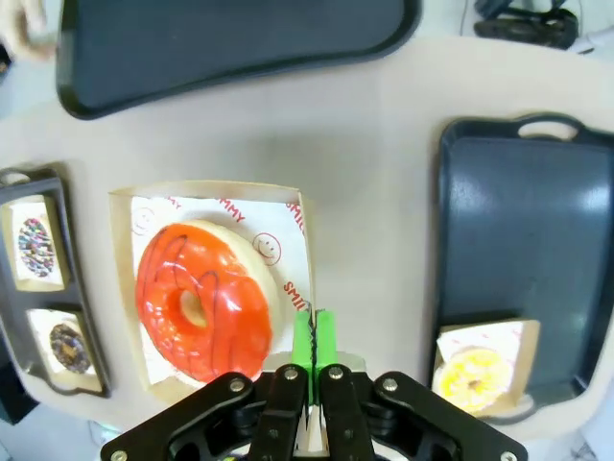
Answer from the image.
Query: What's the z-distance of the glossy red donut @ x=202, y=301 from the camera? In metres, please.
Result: 0.161 m
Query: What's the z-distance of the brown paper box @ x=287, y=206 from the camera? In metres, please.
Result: 0.159 m
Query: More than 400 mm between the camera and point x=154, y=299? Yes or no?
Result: no
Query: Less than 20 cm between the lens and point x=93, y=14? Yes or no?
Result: no
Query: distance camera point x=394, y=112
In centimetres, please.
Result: 35.3 cm
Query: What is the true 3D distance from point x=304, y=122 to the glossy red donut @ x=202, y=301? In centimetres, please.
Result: 26.4 cm
